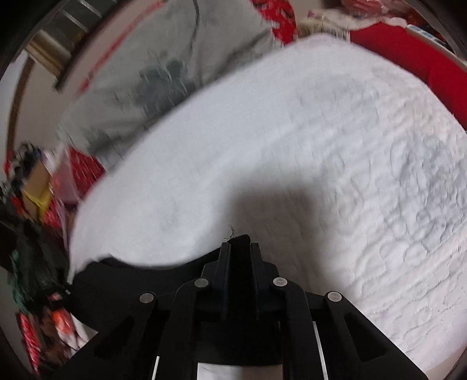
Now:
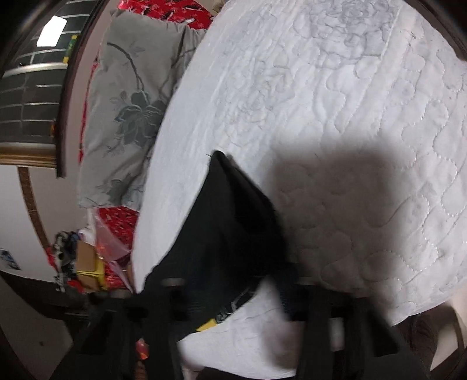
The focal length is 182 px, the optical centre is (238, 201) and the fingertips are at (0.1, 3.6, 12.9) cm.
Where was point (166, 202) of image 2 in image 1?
[147, 205]
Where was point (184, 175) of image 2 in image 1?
[184, 199]
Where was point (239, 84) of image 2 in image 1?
[303, 161]
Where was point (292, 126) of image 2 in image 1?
[332, 261]
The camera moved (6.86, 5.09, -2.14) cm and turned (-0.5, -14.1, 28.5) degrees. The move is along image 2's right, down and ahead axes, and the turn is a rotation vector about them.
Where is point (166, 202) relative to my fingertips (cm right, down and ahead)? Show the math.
In image 1: (147, 205)
Lens distortion: small
Without the rotation = (147, 205) rotated by (0.5, 14.1, -28.5) degrees = (207, 232)
Shift in x = 207 - 166 = 41 px
Pixels from centre = 207 - 238 = -31 px
Depth = (focal length × move right - pixels from centre × move ahead) / shift = (182 × 6.86 - (-31) × (-2.14)) / 41 = (1248.52 - 66.34) / 41 = 1182.18 / 41 = 28.8 cm
Right of the camera ≈ -12.0 cm
Down from the camera ≈ 0.1 cm
From the fingertips = (right, down, depth) - fingertips = (-12.0, 0.1, 28.8) - (0.1, 3.6, 12.9) = (-12.1, -3.5, 15.9) cm
Is that point where the fingertips would close? no
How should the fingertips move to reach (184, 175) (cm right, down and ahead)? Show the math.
In image 1: (184, 199)
Lens distortion: small
Without the rotation = (184, 199) rotated by (0.5, 14.1, -28.5) degrees = (233, 212)
Shift in x = 233 - 184 = 49 px
Pixels from centre = 233 - 238 = -5 px
Depth = (focal length × move right - pixels from centre × move ahead) / shift = (182 × 6.86 - (-5) × (-2.14)) / 49 = (1248.52 - 10.7) / 49 = 1237.82 / 49 = 25.3 cm
Right of the camera ≈ -7.7 cm
Down from the camera ≈ -3.8 cm
From the fingertips = (right, down, depth) - fingertips = (-7.7, -3.8, 25.3) - (0.1, 3.6, 12.9) = (-7.8, -7.4, 12.4) cm
Is that point where the fingertips would close? no
